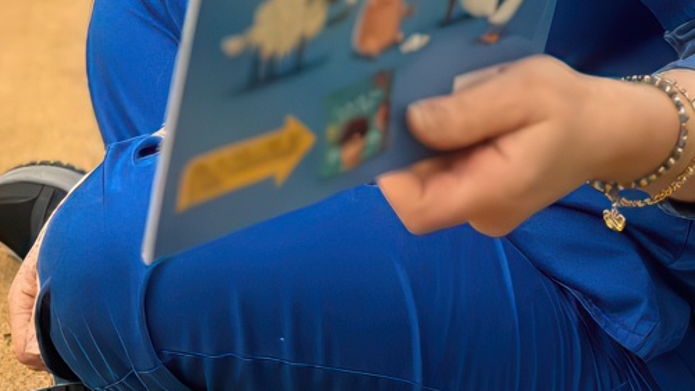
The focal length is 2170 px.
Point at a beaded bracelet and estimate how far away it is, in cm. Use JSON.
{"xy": [669, 164], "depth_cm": 103.2}
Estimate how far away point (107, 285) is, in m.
1.300
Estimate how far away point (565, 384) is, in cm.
133.2
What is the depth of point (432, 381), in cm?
129.9
